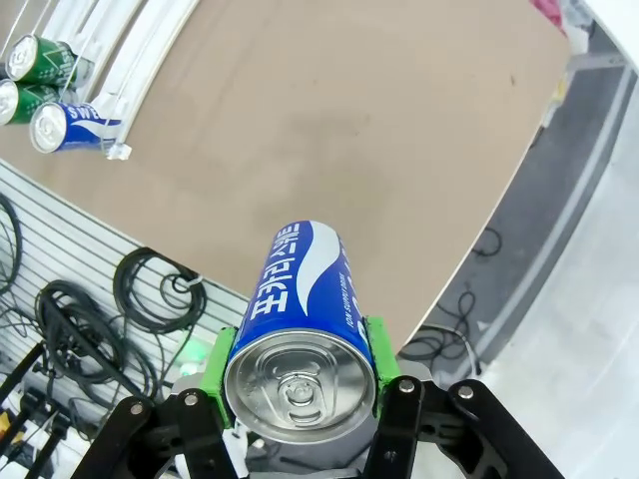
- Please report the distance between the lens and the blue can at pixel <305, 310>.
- 12.8 cm
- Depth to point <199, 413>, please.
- 9.6 cm
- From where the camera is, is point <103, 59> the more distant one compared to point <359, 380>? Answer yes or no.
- yes
